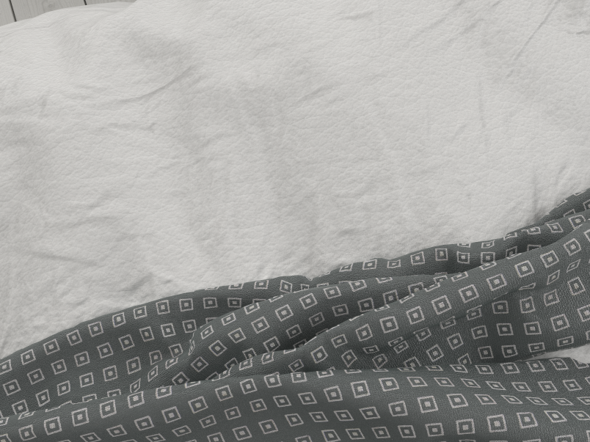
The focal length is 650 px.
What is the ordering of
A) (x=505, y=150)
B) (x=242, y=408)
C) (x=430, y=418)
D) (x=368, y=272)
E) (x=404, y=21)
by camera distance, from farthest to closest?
(x=404, y=21), (x=505, y=150), (x=368, y=272), (x=242, y=408), (x=430, y=418)

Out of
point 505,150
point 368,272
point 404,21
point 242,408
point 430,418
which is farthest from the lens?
point 404,21

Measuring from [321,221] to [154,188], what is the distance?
17cm

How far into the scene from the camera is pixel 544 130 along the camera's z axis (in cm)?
64

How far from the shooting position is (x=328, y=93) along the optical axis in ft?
2.10

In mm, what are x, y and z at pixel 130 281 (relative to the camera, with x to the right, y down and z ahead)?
(-157, 58, 622)

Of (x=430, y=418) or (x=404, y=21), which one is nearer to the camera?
(x=430, y=418)

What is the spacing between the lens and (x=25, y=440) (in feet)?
1.68

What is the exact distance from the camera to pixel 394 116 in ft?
2.05

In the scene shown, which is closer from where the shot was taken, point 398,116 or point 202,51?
point 398,116

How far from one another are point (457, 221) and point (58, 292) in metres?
0.38

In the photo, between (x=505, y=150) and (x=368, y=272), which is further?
(x=505, y=150)

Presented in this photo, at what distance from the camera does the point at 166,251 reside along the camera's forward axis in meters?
0.63

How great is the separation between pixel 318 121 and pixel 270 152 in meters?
0.06

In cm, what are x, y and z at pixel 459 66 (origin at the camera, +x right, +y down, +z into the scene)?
(16, -15, 65)

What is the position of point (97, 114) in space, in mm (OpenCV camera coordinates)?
(-200, -108, 667)

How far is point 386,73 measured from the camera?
64 cm

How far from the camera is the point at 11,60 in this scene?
73 cm

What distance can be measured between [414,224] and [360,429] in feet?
0.63

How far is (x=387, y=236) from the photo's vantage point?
600mm

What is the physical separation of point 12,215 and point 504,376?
1.62ft

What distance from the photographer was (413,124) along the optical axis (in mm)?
621

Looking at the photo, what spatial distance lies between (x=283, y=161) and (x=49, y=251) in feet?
0.79
